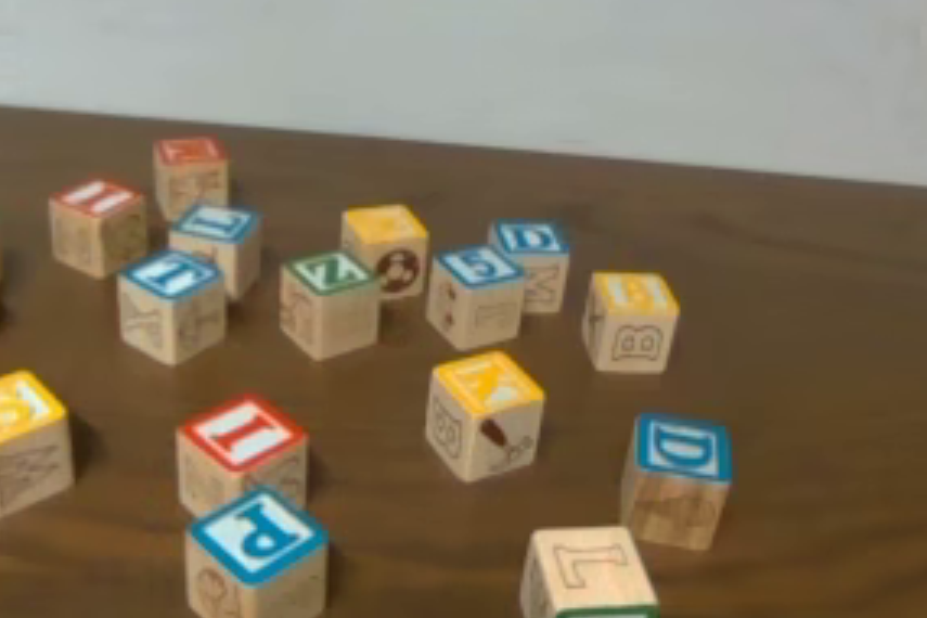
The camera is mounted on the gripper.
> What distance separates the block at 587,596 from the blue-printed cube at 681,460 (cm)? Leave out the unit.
7.2
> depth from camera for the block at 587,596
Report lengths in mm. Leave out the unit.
288
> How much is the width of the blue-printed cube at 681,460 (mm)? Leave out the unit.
33
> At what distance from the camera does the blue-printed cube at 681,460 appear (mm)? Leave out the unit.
342
